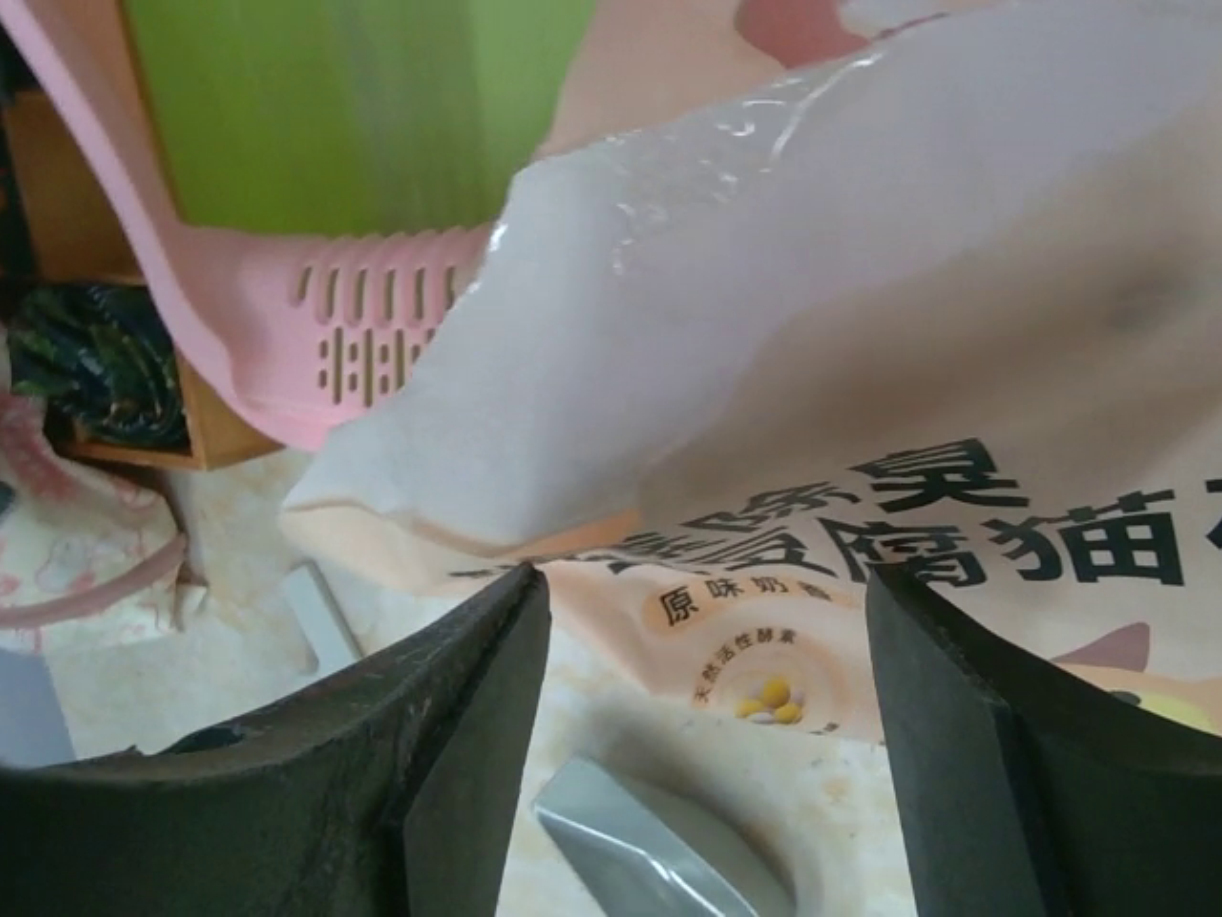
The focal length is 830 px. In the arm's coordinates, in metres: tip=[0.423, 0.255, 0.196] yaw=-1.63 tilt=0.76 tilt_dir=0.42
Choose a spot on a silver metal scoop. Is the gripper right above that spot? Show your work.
Silver metal scoop: pixel (663, 860)
Spot straight below the gripper: (720, 571)
Error right in the image: about -0.093 m
Error up in the image: about -0.196 m
Image right, in the arm's axes = (cos(yaw), sin(yaw)) = (cos(-1.63), sin(-1.63)) = (-0.059, -0.998)
Image up, in the arm's axes = (-sin(yaw), cos(yaw)) = (0.998, -0.059)
Move = error right * image right + error up * image up = -0.093 * (-0.059, -0.998) + (-0.196) * (0.998, -0.059) = (-0.190, 0.104) m
Target = tip + move = (0.423, 0.255) + (-0.190, 0.104) = (0.233, 0.359) m
Distance to move = sqrt((-0.190)^2 + 0.104^2) = 0.217 m
Lined up (within 0.02 m)? 0.217 >= 0.02, so no
